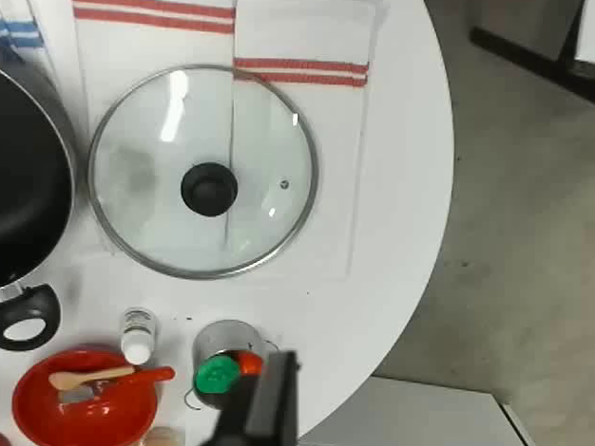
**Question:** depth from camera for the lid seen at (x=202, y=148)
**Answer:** About 29.2 in

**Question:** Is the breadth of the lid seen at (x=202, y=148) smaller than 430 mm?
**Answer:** Yes

